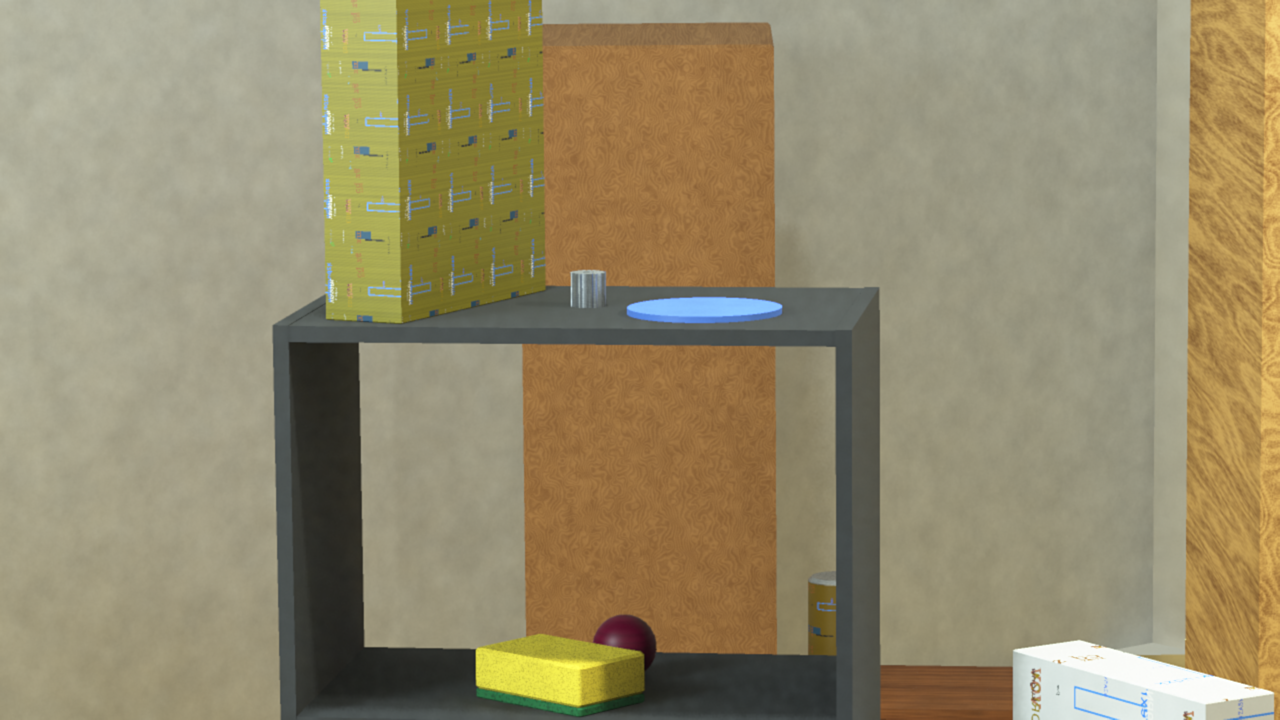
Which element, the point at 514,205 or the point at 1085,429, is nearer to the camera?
the point at 514,205

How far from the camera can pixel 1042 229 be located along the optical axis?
7140 millimetres

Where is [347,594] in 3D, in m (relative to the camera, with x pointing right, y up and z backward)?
(-0.198, -0.159, -2.908)

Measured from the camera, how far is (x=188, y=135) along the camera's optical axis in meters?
6.07

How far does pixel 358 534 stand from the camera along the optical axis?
2.94 meters

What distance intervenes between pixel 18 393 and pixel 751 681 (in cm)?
324.1

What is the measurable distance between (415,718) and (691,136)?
9.479ft

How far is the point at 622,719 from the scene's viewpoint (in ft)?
8.96

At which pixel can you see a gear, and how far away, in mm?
(588, 289), 2790 mm

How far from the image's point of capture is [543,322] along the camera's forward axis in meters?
2.72

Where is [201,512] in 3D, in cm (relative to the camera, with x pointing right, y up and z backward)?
(-62.9, -21.9, -615.1)

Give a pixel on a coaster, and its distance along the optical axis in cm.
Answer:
(704, 310), 274.1 cm

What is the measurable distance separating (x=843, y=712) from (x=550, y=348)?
2.94 meters

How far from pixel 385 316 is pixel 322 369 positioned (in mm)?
114

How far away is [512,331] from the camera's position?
2.70 meters

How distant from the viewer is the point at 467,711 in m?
2.76

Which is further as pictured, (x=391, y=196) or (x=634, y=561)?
(x=634, y=561)

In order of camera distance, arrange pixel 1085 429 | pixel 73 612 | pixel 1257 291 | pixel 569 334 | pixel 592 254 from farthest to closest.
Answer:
pixel 1085 429
pixel 73 612
pixel 592 254
pixel 1257 291
pixel 569 334

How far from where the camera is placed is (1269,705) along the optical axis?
8.652ft
